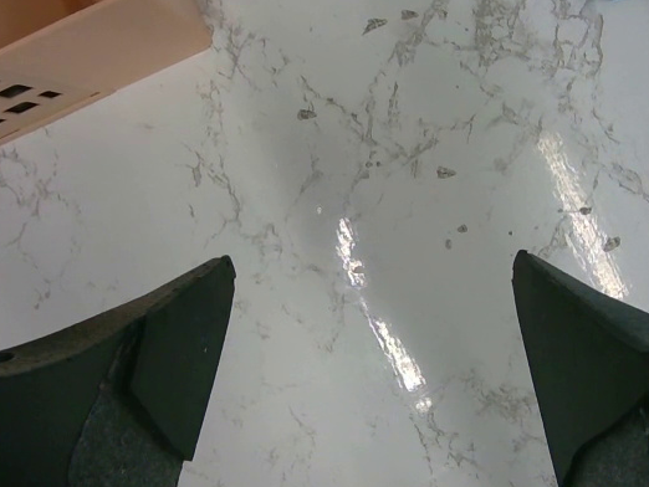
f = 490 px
<question>How far in front of the tool tip does the peach plastic organiser at (108,18) sit along the tool axis, ignoring sideways offset, in cm? Tell me briefly.</question>
<answer>Looks like 10.6 centimeters.</answer>
<question>Which way is the peach plastic organiser at (108,18) from the fingertips, left or right, and how far, in cm? Tell me briefly.</question>
<answer>For the peach plastic organiser at (108,18): 10.9 centimeters left.</answer>
